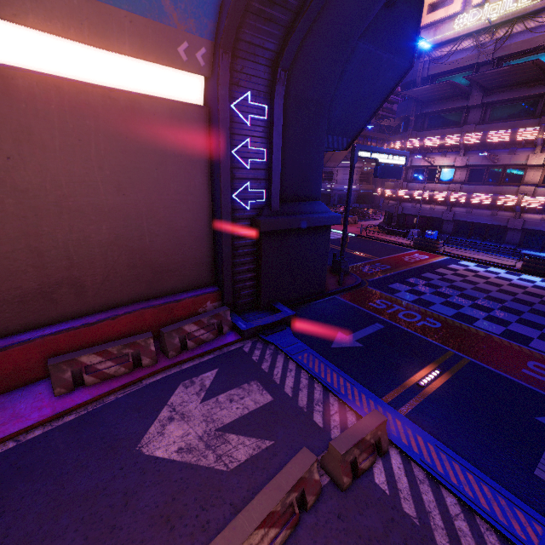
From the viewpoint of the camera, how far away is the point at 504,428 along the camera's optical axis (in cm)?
664

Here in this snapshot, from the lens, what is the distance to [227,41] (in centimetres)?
777

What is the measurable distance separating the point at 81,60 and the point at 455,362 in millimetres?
14003

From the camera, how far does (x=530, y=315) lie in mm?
12531

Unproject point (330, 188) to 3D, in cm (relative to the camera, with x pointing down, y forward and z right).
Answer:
(-1780, 5781, 1238)

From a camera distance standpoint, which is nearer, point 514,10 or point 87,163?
point 87,163

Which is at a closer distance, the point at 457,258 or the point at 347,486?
the point at 347,486

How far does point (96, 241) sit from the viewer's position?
805 cm

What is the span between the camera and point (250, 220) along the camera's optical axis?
10539mm

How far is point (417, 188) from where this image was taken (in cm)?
2733

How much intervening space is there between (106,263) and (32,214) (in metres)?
2.13

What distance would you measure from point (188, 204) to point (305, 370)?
22.2ft

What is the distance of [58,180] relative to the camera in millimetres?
7109

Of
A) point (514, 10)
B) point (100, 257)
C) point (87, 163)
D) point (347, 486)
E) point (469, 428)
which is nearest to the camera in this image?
point (347, 486)

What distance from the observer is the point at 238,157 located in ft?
31.2

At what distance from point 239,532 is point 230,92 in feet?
35.2

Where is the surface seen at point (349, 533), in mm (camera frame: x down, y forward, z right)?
(4378, 4570, 1293)

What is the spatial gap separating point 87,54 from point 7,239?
5147 millimetres

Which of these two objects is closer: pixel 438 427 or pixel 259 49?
pixel 438 427

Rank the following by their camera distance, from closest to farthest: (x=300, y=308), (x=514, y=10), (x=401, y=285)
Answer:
(x=300, y=308), (x=401, y=285), (x=514, y=10)

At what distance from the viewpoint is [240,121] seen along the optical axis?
9227mm

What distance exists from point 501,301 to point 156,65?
58.8 feet

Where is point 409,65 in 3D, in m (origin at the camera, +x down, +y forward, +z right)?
(-9.81, 12.89, 6.47)
